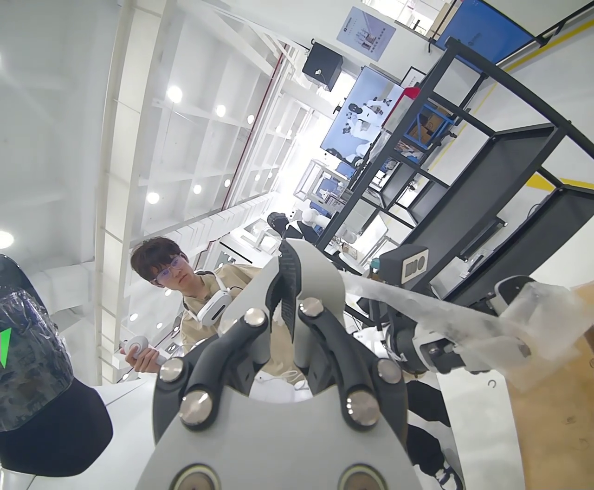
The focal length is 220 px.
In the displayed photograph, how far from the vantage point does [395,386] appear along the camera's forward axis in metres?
0.067

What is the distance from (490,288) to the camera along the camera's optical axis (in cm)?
87.1

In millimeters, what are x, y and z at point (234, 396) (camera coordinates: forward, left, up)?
(66, 15, -41)

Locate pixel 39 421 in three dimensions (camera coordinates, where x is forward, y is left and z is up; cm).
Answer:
(25.5, 29.8, -20.2)

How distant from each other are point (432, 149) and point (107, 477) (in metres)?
4.150

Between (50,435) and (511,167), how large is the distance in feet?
3.662

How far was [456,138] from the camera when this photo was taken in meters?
2.801

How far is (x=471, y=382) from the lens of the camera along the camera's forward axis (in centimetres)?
49.2

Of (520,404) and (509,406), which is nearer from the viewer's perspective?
(520,404)

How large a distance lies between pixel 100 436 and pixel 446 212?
1086 mm

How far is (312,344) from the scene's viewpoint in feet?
0.294

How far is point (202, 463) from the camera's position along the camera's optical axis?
52mm

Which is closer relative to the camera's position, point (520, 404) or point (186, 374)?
point (186, 374)

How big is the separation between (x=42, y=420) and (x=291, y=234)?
1.587 meters

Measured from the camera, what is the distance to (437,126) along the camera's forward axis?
10.285 ft

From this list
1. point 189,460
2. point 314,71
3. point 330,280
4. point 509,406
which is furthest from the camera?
point 314,71

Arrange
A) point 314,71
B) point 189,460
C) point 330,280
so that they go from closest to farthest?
point 189,460 < point 330,280 < point 314,71

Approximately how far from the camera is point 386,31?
290.8cm

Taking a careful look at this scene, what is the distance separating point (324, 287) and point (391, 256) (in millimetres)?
199

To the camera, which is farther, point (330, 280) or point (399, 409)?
point (330, 280)

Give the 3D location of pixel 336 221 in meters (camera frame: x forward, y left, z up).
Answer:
(0.734, -0.166, 0.097)

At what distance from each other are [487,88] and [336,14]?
2.369 metres

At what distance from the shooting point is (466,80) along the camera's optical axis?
9.690 feet
